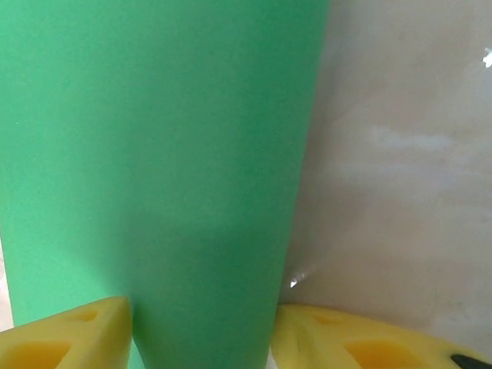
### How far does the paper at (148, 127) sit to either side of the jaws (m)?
Left by 0.013 m.

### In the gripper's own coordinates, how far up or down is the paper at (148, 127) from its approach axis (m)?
Up by 0.045 m.

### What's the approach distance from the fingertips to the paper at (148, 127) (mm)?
8 mm.

